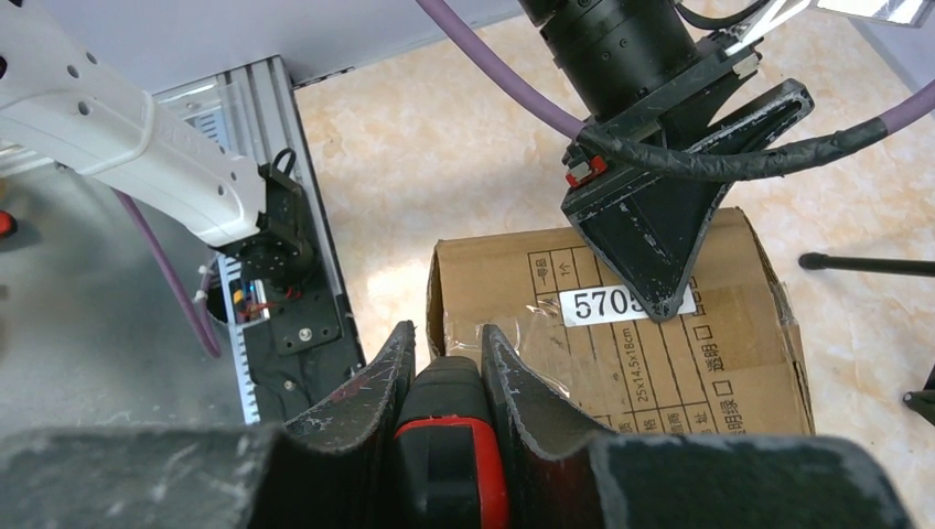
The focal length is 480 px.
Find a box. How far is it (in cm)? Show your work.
Pixel: (699, 374)
Edges: (428, 321), (795, 321)
Size in pixels = 795 − 428 = 367 px
Physical size ≈ 19.5 cm
Distance from the camera = focal length × physical size / size in pixels = 480 × 19.5 / 367 = 25.5 cm
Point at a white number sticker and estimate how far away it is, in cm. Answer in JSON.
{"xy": [605, 303], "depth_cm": 25.7}
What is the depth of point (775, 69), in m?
0.584
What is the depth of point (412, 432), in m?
0.079
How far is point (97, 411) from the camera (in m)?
0.494
